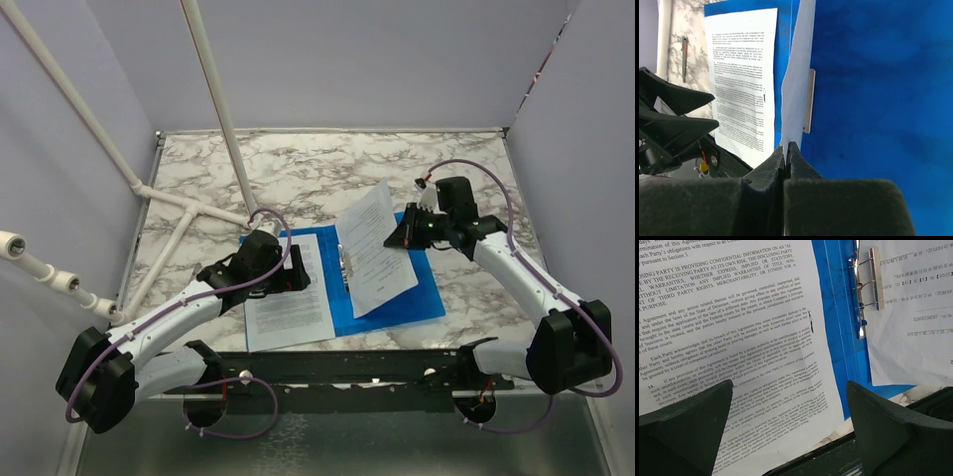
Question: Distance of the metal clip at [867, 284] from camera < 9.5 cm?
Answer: no

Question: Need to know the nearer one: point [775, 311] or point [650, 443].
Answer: Closer: point [650, 443]

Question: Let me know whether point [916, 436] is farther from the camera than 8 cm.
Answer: no

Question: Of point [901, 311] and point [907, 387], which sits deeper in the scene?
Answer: Probably point [907, 387].

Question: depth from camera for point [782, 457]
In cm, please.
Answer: Around 25.1 cm.

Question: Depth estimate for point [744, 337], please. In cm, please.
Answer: Approximately 18.7 cm.

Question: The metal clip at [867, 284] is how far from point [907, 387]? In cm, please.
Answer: That's roughly 20.5 cm.

